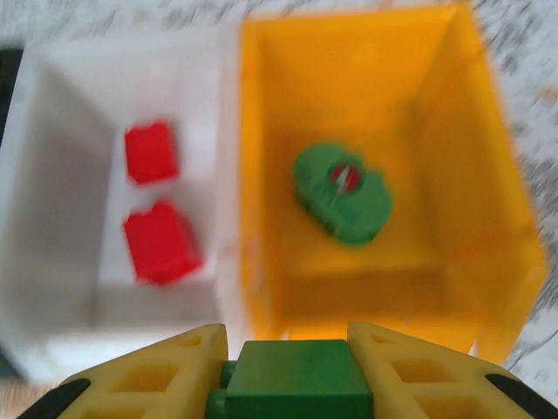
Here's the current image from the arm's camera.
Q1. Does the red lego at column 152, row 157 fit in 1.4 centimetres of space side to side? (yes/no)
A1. no

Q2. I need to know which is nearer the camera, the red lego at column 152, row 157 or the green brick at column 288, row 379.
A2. green brick

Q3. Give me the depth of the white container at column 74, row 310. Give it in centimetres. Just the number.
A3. 20.2

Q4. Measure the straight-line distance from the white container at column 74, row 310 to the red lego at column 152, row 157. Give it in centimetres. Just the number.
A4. 10.5

